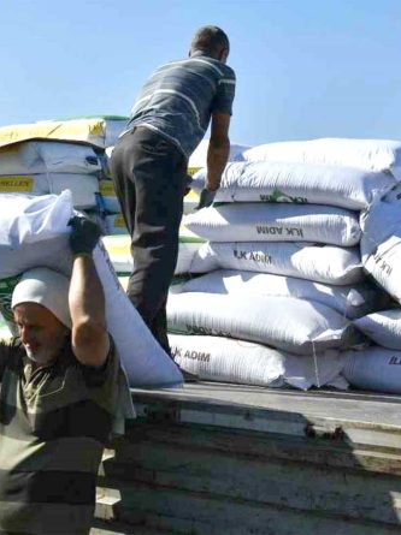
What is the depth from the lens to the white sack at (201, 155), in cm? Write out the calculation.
Opposite edges: (188, 166), (250, 146)
Physical span parallel to the image plane ~ 28.7 cm
Span in the image = sqrt((250 - 188)**2 + (166 - 146)**2) = 65 px
Focal length ~ 1140 px
Depth = focal length * physical span / span in the image = 1140 * 28.7 / 65 = 503.4 cm
